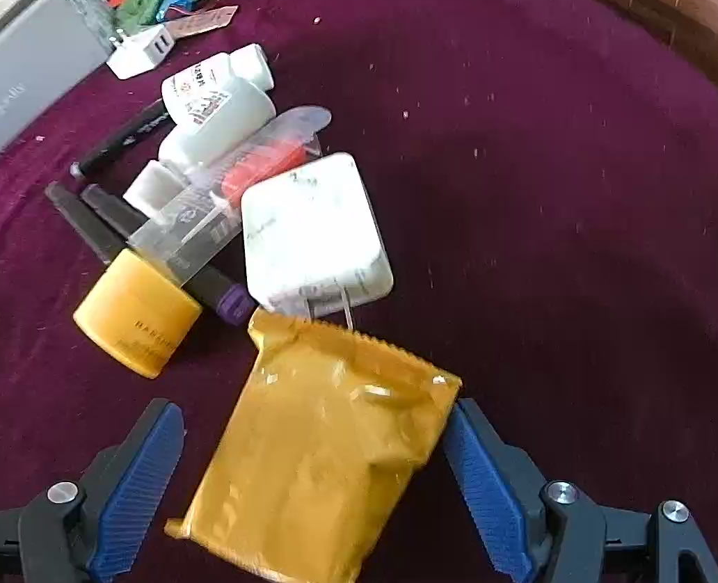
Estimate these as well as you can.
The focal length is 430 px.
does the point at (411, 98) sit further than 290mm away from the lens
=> No.
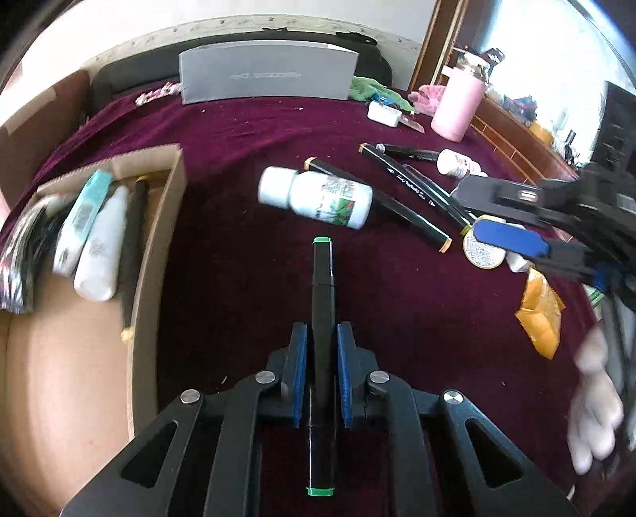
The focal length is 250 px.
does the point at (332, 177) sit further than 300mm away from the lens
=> No.
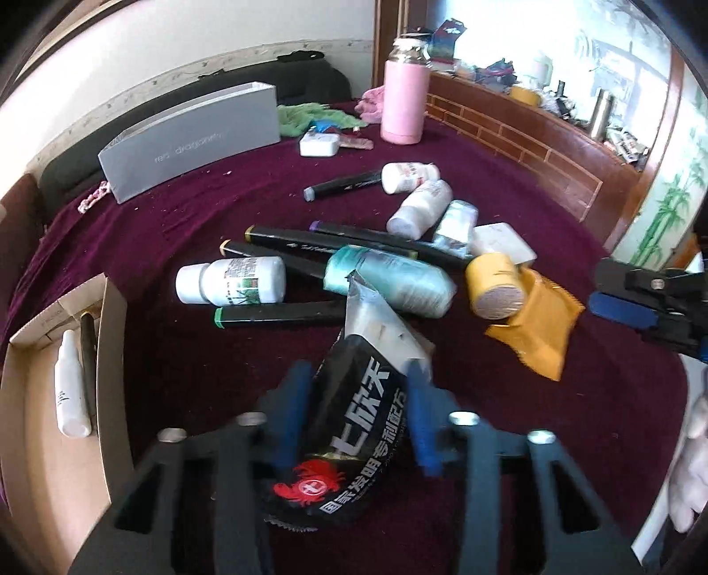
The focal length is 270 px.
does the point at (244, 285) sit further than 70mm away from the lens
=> Yes.
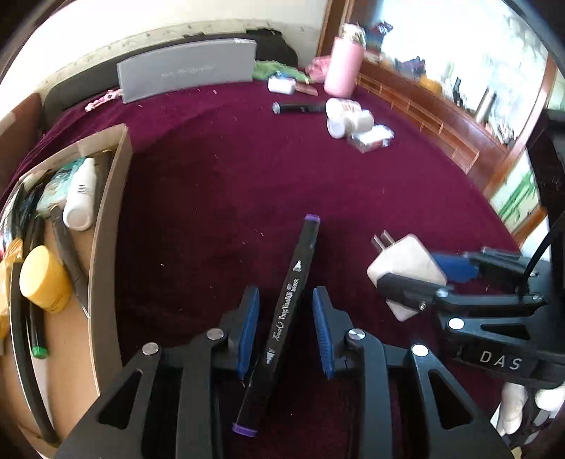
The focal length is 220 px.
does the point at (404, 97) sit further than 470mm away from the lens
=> Yes.
